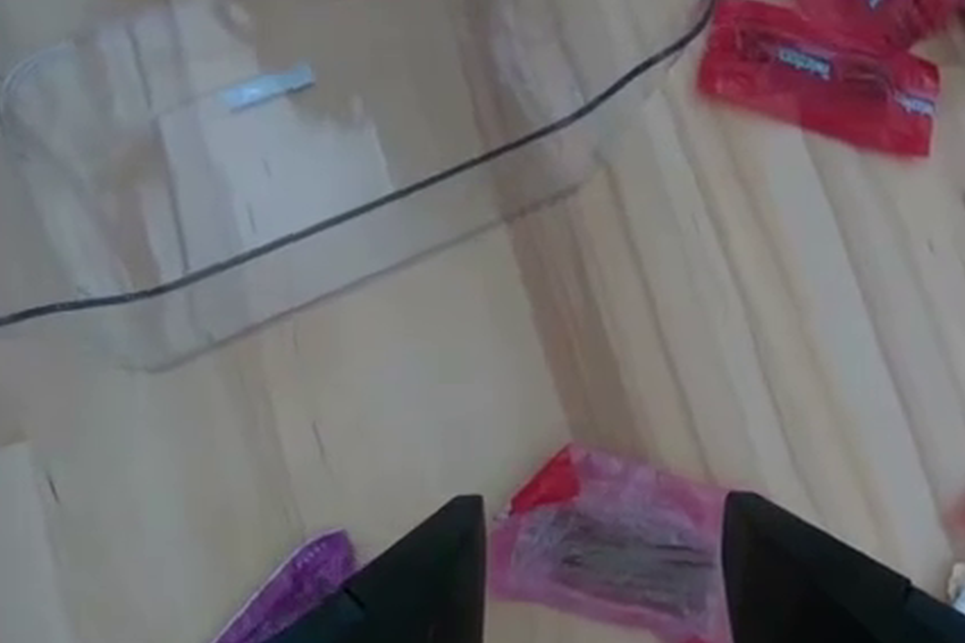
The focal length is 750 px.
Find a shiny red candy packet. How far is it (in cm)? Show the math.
Pixel: (786, 67)
Opposite edges: (708, 39), (935, 115)
Size in the image = sqrt((935 - 708)^2 + (115 - 39)^2) = 239 px
True size ≈ 11.0 cm
Distance from the camera = focal length * true size / size in the image = 750 * 11.0 / 239 = 34.5 cm
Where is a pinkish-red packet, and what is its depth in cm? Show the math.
Pixel: (609, 528)
Opposite edges: (602, 620), (644, 467)
Size in the image = sqrt((644 - 602)^2 + (620 - 467)^2) = 159 px
True size ≈ 6.3 cm
Distance from the camera = focal length * true size / size in the image = 750 * 6.3 / 159 = 29.7 cm
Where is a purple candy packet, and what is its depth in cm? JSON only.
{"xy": [316, 571], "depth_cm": 28.2}
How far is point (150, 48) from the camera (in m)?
0.312
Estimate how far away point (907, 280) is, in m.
0.329
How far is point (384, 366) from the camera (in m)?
0.300
